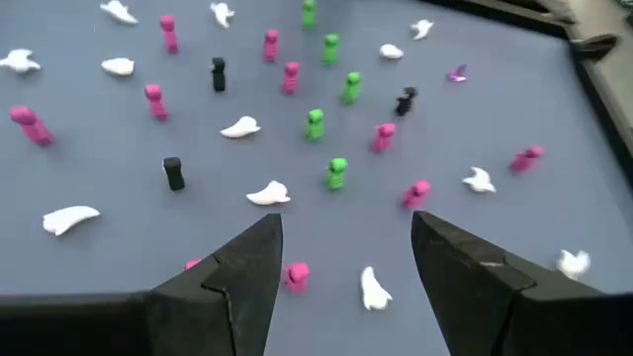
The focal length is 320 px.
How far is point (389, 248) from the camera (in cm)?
26.1
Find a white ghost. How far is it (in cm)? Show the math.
Pixel: (377, 297)
Endpoints: (361, 275), (382, 308)
Size in pixels = √((382 − 361)² + (308 − 275)²) = 39 px
Actual size ≈ 2.7 cm
Depth = focal length × actual size / size in pixels = 320 × 2.7 / 39 = 22.2 cm
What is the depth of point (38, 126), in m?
0.241
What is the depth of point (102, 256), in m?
0.219
